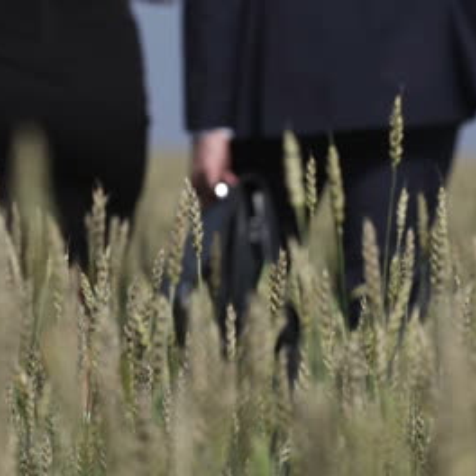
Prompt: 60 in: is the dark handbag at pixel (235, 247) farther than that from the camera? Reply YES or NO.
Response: YES

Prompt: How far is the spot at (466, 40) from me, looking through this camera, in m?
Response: I'd say 3.367 m.

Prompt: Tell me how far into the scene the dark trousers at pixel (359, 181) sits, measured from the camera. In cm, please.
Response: Somewhere near 337.3 cm.

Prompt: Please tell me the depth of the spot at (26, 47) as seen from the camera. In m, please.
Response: Roughly 3.386 m from the viewpoint.

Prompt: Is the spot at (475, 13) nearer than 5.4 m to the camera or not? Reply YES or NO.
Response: YES

